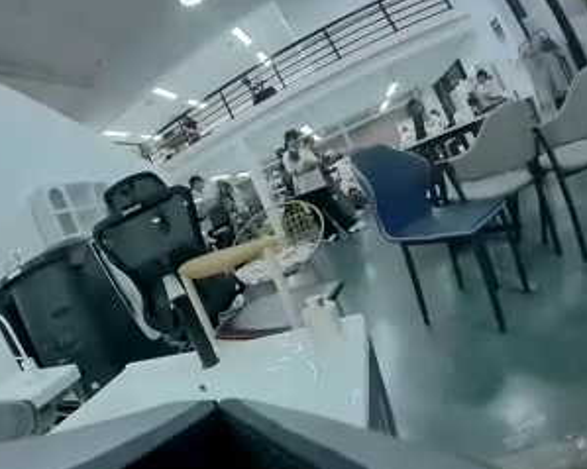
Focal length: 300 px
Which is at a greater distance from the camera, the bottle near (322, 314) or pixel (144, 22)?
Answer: Pixel (144, 22), I'd say.
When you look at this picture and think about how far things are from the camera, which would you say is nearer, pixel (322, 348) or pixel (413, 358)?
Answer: Pixel (322, 348).
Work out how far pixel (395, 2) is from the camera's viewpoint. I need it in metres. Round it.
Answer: About 4.9 metres.
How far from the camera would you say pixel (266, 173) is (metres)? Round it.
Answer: Roughly 6.0 metres.
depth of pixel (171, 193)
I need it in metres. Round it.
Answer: The camera is 1.2 metres from pixel (171, 193).
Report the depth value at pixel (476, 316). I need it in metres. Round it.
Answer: It's 1.2 metres away.
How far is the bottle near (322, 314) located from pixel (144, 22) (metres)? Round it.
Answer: 6.6 metres
